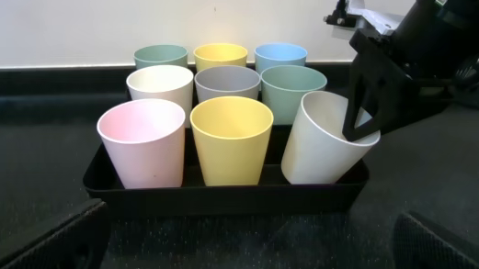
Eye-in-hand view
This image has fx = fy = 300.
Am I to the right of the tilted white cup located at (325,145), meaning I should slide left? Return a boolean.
False
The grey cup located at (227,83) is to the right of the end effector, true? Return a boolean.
False
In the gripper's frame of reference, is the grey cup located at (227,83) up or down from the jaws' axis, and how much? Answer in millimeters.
The up/down move of the end effector in its own frame that lines it up with the grey cup located at (227,83) is 42 mm down.
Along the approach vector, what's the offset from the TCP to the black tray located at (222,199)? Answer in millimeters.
150 mm in the pointing direction.
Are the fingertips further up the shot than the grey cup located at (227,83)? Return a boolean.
False.
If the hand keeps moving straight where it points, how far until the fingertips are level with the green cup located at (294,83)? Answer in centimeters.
The green cup located at (294,83) is 31.8 cm ahead.
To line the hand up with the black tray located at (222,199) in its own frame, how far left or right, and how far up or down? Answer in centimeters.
To center the black tray located at (222,199) on the tool axis, the gripper moves 2.2 cm to the left and 10.7 cm down.
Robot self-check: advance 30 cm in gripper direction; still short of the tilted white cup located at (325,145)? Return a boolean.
False
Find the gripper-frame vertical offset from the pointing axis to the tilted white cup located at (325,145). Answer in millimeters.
The up/down move of the end effector in its own frame that lines it up with the tilted white cup located at (325,145) is 51 mm down.
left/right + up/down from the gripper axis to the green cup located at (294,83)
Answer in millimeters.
The sideways and vertical offset from the gripper's axis to the green cup located at (294,83) is 58 mm to the right and 45 mm down.
